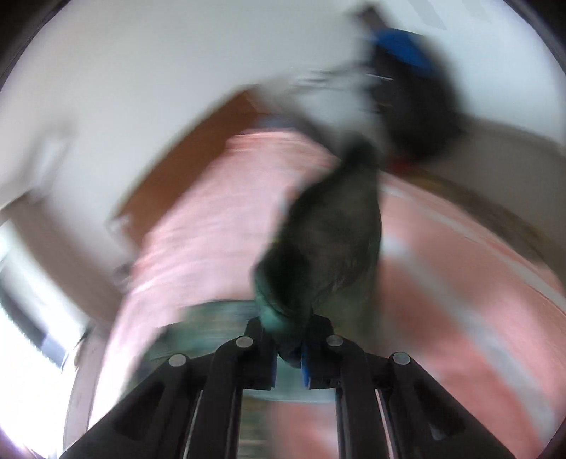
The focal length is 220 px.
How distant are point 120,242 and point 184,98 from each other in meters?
1.77

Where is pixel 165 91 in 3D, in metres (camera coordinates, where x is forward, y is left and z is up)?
(1.460, 1.122, 1.407)

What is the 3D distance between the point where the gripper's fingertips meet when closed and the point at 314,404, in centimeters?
17.9

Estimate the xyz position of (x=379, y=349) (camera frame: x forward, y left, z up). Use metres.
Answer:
(0.219, -0.110, -0.125)

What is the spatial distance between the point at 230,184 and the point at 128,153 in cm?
131.3

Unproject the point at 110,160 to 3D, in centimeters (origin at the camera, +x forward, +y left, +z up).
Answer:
(164.0, 183.5, 85.7)

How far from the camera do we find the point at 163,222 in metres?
1.82

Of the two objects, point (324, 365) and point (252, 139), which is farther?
point (252, 139)

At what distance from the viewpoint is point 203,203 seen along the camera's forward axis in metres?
1.49

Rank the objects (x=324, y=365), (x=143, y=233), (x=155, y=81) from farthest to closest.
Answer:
(x=143, y=233), (x=155, y=81), (x=324, y=365)

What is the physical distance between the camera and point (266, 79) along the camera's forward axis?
5.206 ft

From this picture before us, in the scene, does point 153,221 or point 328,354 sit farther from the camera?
point 153,221

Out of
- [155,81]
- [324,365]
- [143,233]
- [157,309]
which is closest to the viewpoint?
[324,365]

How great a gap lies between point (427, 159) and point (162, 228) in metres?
2.21

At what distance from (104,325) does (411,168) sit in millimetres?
3548

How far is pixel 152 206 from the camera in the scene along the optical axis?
6.048 feet

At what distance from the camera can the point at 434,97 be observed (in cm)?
95.0

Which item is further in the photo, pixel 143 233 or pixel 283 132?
pixel 143 233

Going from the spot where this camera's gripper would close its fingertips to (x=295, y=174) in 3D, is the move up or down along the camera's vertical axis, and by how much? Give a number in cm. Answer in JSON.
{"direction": "up", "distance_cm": 30.3}

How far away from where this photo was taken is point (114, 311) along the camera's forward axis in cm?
211.8

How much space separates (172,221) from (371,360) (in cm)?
182.5

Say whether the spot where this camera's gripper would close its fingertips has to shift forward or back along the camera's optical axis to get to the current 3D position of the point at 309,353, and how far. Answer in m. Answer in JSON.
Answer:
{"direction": "back", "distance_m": 0.053}

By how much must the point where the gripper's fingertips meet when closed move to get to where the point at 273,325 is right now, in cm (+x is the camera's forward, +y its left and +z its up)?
(-4.6, 0.6, 0.3)

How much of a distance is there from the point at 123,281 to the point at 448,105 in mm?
3520

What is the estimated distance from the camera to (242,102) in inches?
61.81

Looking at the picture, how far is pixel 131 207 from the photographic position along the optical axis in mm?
1814

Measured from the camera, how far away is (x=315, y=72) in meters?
1.52
